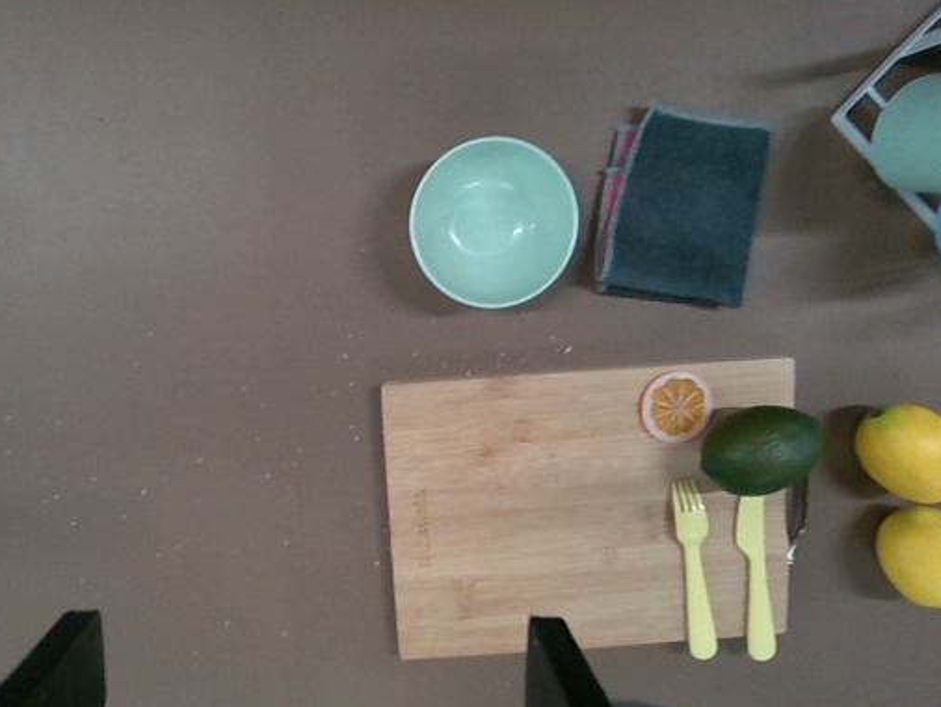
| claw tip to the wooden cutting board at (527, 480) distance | 439 mm |
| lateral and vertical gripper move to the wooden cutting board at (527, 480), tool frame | right 142 mm, then down 76 mm |
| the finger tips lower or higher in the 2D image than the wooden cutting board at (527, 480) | lower |
